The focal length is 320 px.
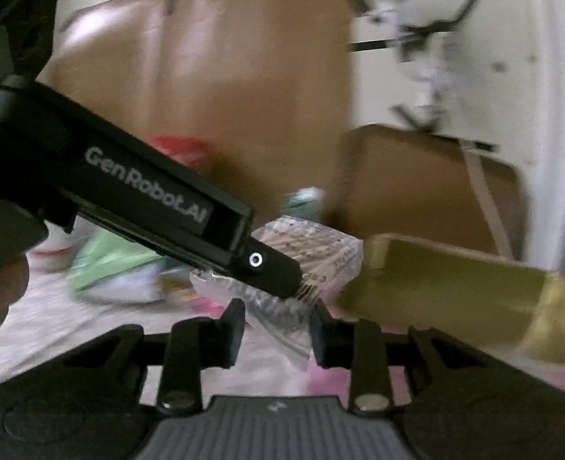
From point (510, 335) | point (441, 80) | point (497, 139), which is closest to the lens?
point (510, 335)

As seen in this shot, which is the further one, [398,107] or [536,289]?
[398,107]

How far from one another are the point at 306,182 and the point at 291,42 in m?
0.277

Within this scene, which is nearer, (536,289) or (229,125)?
(536,289)

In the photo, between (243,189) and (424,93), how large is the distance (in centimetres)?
38.8

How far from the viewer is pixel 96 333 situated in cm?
24.2

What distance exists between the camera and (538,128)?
1.541 feet

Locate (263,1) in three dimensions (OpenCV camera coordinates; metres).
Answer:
(-0.035, -0.460, 0.532)

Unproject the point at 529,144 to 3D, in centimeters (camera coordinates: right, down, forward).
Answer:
(50.0, -17.0, 49.2)

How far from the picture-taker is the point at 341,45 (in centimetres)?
52.8

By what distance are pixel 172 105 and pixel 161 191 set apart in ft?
2.055

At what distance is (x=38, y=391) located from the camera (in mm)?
46

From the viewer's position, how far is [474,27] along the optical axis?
1.532ft

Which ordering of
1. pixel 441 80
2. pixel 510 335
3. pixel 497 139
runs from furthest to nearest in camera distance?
1. pixel 497 139
2. pixel 441 80
3. pixel 510 335

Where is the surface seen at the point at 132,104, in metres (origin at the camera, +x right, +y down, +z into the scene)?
(-0.341, -0.284, 0.635)

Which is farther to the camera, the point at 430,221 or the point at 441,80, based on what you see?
the point at 430,221

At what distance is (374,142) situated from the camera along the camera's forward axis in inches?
21.33

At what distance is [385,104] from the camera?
1.781ft

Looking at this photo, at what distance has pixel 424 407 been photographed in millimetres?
51

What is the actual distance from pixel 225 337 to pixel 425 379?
0.060 m

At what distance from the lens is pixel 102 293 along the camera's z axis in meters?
0.285

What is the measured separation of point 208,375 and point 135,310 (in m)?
0.120

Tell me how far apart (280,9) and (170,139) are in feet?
1.111
